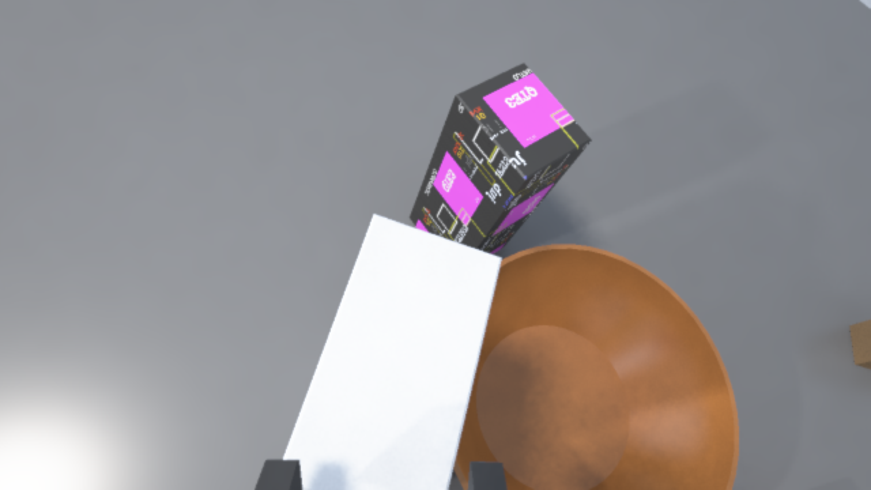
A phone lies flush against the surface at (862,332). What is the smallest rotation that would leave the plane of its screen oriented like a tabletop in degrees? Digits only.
90
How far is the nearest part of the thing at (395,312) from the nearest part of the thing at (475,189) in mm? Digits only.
56
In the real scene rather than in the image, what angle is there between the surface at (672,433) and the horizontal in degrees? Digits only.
53
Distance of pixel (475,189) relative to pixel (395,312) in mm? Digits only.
118
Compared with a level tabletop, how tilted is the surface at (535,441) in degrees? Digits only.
0
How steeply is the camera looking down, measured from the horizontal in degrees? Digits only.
63
